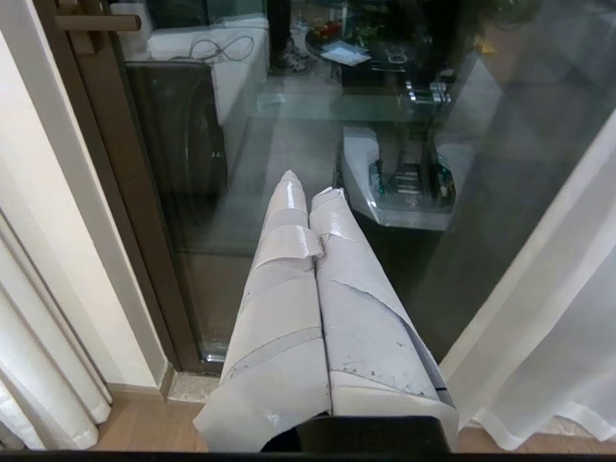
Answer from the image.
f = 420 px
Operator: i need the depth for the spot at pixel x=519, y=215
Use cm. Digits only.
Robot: 87.3
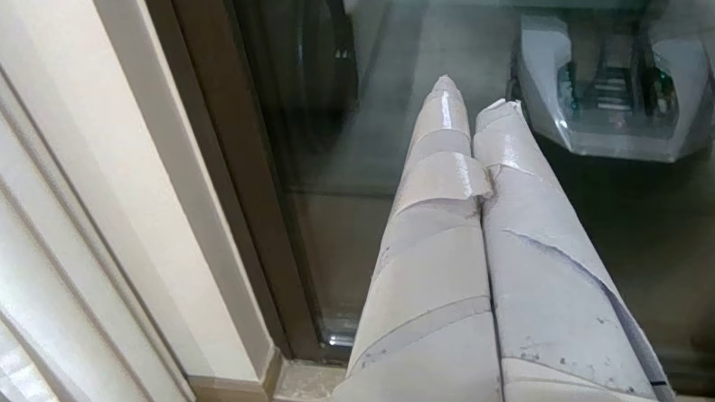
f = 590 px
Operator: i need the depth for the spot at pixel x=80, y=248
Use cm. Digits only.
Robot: 89.4
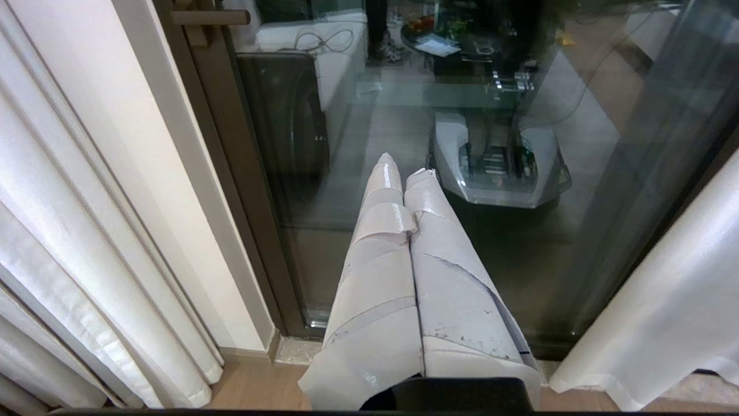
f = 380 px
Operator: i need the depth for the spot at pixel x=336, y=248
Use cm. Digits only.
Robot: 104.2
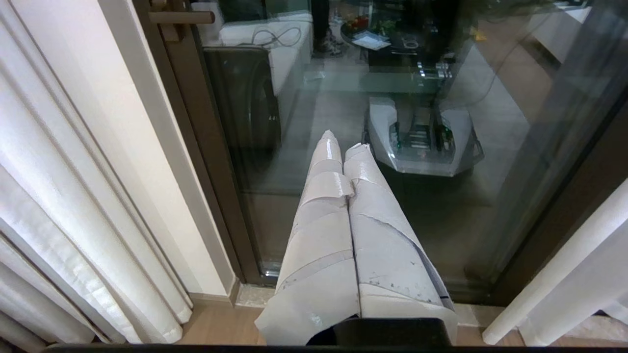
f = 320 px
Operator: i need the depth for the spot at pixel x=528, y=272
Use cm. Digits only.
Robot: 104.0
